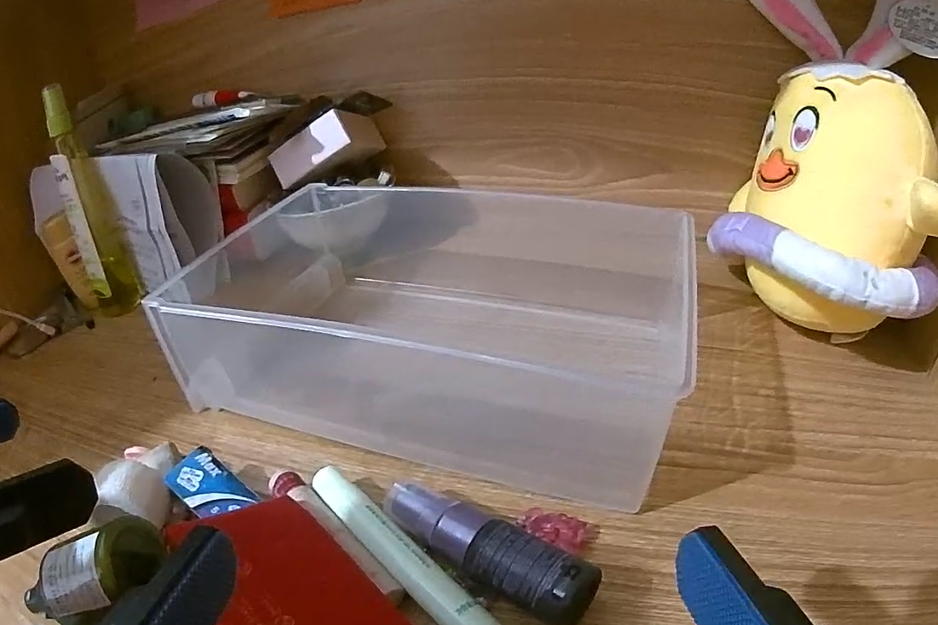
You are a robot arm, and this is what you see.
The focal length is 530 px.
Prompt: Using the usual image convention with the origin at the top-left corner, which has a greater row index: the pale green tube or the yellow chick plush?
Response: the pale green tube

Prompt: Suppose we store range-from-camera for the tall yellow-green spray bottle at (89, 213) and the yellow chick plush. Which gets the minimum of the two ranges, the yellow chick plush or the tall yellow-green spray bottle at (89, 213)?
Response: the yellow chick plush

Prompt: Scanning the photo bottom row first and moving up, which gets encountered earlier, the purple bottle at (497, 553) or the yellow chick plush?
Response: the purple bottle

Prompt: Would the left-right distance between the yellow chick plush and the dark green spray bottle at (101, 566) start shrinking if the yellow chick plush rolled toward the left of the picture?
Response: yes

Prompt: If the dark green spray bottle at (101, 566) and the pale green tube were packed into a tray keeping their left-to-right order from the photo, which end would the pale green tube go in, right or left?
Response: right

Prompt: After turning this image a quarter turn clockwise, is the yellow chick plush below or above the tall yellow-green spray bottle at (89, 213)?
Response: below

